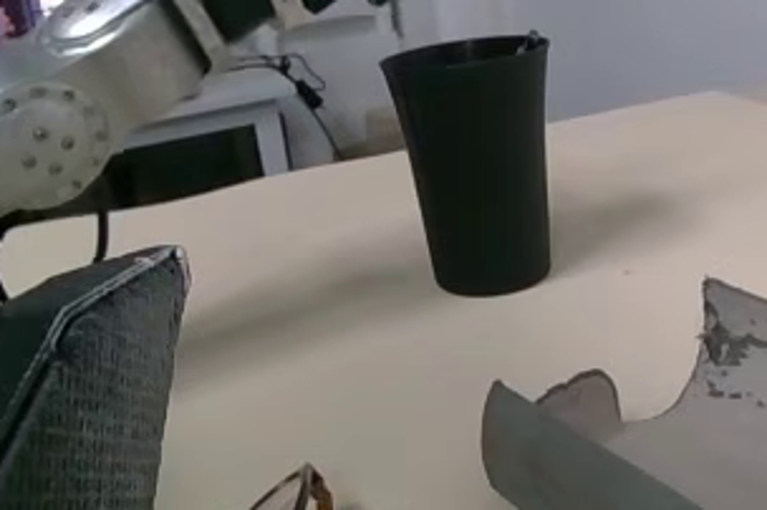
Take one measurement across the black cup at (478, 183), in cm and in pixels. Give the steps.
Real span ≈ 13.2 cm
Edges: (463, 40), (491, 294)
Span in pixels = √((491 - 463)² + (294 - 40)²) = 256 px
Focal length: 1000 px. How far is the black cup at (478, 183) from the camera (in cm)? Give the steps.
Distance = focal length · real span / span in pixels = 1000 · 13.2 / 256 = 51.6 cm
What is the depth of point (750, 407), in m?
0.331
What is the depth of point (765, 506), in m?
0.290
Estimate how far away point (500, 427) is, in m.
0.310
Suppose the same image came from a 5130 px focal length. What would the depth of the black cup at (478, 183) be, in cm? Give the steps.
Distance = focal length · real span / span in pixels = 5130 · 13.2 / 256 = 264.5 cm
